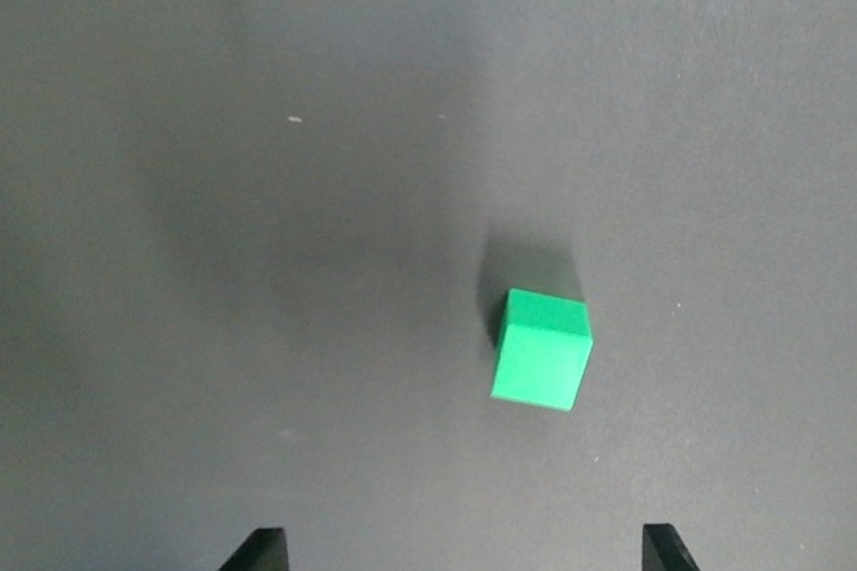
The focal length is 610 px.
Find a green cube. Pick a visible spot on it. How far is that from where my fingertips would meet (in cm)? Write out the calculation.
Where the fingertips would meet: pixel (467, 566), depth ~ 16.4 cm
Green cube: pixel (543, 349), depth ~ 24.6 cm
Ahead = object depth - fingertip depth = 24.6 - 16.4 = 8.2 cm
Right of the fingertips ~ 2.6 cm
Down from the fingertips ~ -5.7 cm
Total distance = sqrt(ahead**2 + right**2 + down**2) = sqrt(8.2**2 + 2.6**2 + (-5.7)**2) = 10.3 cm
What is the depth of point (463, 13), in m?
0.216
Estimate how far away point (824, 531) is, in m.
0.339
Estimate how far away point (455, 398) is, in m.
0.299
